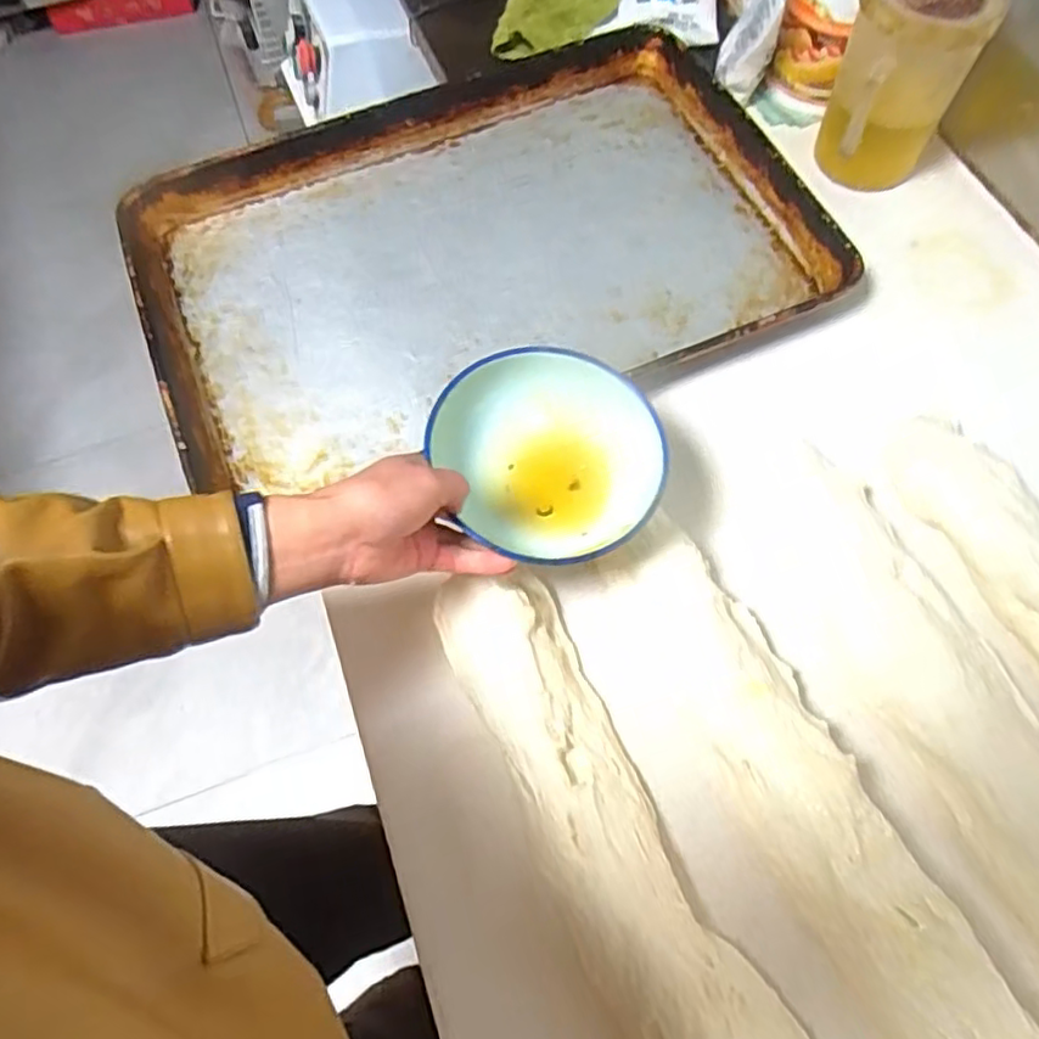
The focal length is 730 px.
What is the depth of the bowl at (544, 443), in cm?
51.8
